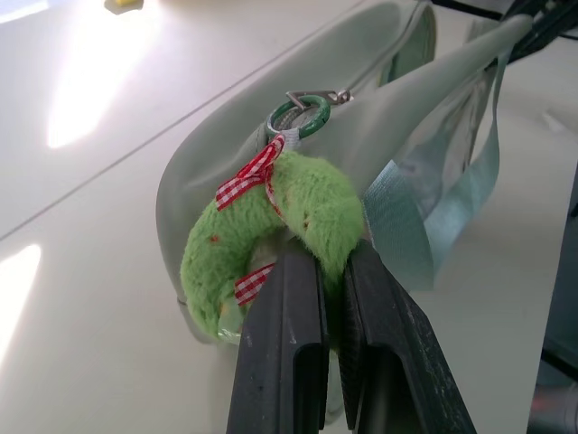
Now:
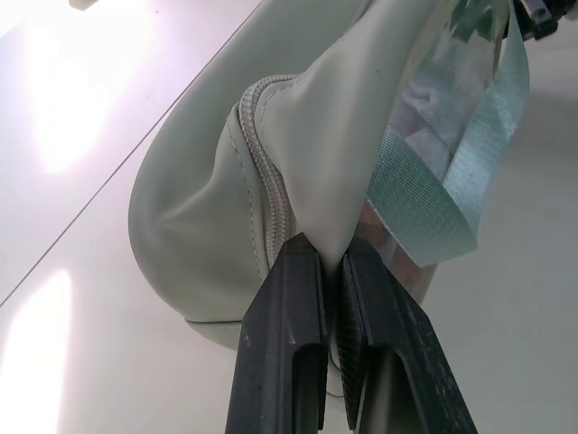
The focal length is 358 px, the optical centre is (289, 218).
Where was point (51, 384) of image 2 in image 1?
out of view
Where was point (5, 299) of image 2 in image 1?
out of view
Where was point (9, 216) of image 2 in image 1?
out of view
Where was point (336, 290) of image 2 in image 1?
on the gripper
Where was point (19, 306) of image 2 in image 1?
out of view
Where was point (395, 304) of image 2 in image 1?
on the gripper
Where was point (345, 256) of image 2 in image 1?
on the gripper
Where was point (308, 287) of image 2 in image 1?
on the gripper
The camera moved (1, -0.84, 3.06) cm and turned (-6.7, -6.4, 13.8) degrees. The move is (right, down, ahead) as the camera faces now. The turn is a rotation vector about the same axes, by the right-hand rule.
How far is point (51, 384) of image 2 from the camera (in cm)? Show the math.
Match in image 1: out of view, so can't triangulate
Depth by eye ≈ 23.1 cm
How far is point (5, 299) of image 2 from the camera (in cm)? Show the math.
Match in image 1: out of view, so can't triangulate
Depth by eye ≈ 28.0 cm
